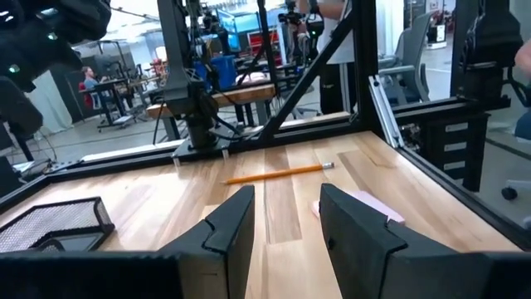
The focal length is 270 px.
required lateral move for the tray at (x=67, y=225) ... Left
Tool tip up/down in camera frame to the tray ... Down
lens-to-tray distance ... 372 millimeters
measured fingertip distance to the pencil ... 337 millimeters
